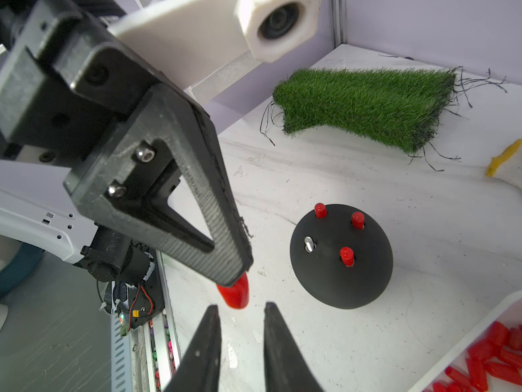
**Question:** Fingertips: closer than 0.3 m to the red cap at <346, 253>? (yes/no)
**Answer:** yes

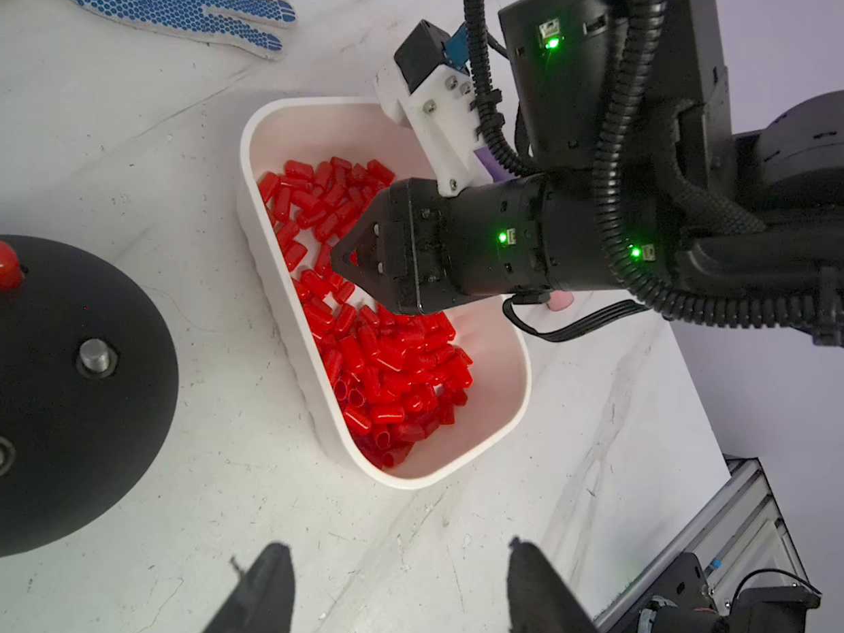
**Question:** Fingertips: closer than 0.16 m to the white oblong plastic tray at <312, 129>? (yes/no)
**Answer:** no

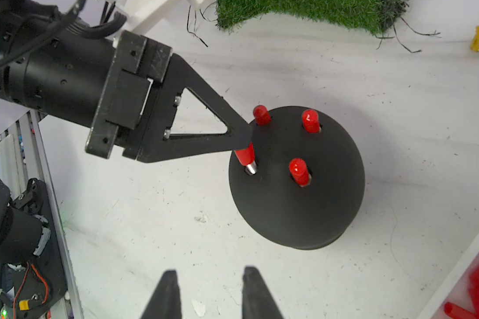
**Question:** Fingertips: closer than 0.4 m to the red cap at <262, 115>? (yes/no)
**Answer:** yes

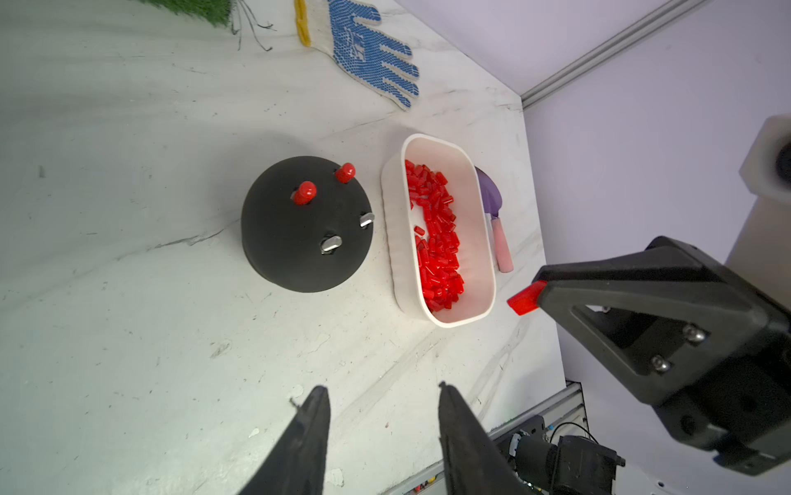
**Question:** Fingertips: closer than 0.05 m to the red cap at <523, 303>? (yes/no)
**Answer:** no

